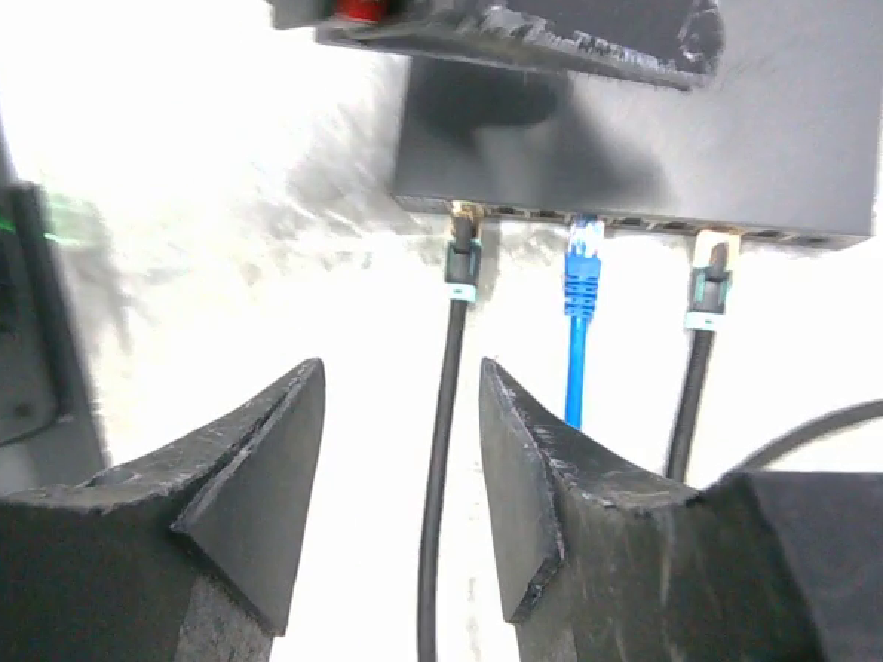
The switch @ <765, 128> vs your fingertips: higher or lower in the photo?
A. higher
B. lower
A
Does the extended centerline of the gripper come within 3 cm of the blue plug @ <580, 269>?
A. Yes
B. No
B
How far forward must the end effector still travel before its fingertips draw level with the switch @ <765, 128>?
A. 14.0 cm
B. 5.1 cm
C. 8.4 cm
C
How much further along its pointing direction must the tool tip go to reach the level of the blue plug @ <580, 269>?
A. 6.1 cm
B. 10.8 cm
A
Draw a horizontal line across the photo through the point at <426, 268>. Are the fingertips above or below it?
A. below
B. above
A
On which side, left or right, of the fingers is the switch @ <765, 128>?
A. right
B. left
A
